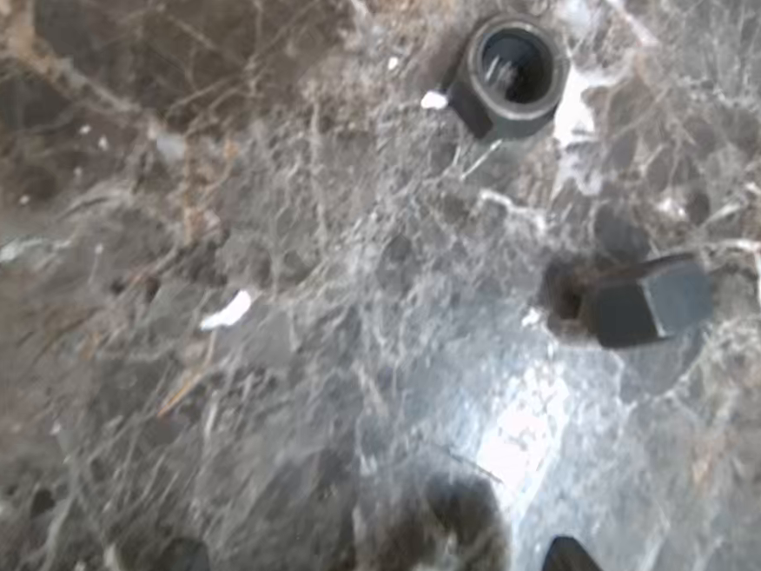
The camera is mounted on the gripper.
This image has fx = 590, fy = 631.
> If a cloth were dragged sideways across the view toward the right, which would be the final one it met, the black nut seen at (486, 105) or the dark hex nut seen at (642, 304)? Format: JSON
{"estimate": "the dark hex nut"}
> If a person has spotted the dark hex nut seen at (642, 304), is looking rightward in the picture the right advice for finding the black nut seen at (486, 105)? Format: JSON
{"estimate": "no"}
